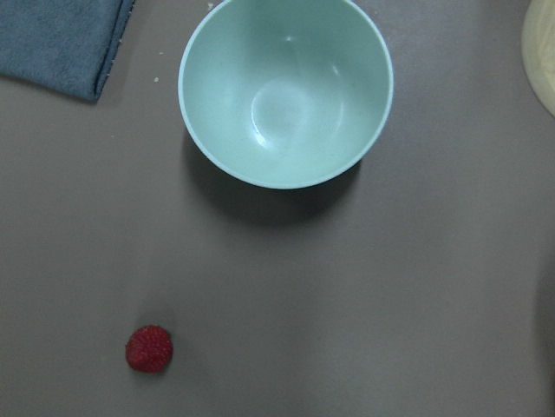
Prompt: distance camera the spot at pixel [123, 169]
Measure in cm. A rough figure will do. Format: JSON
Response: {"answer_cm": 31}

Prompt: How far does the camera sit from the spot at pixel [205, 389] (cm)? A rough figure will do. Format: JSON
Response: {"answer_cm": 29}

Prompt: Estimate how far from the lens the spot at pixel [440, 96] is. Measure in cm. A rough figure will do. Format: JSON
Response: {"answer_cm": 30}

